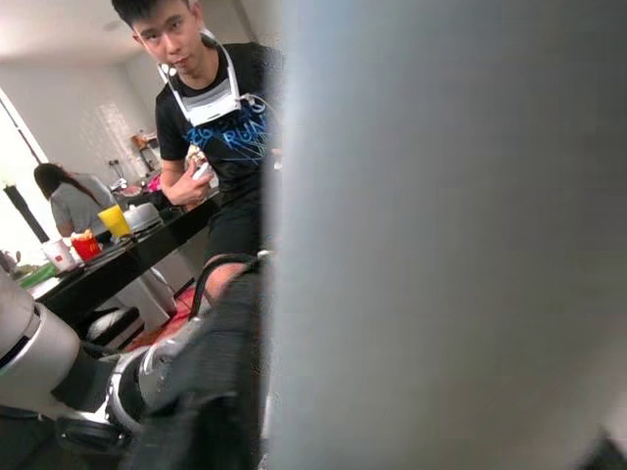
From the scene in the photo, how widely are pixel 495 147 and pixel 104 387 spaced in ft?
1.054

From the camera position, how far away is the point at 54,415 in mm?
296

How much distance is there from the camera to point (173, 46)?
0.990m

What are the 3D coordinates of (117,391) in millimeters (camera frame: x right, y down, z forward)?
(-144, 117, 286)

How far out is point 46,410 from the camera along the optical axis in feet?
0.960

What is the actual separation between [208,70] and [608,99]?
1.162 m

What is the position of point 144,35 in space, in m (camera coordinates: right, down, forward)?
(-0.420, -0.482, 0.971)

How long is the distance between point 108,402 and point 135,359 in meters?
0.037

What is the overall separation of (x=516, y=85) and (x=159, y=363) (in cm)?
28.4

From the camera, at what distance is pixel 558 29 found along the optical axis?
91mm

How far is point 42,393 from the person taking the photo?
285 mm

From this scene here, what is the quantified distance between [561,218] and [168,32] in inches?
42.99

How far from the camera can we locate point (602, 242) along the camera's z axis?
95mm

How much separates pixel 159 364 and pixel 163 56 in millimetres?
952

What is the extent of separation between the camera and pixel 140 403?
0.284m

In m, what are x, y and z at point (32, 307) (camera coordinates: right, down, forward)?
(-0.205, 0.057, 0.286)

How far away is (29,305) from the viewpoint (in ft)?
0.929

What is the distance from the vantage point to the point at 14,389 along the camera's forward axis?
27.1cm
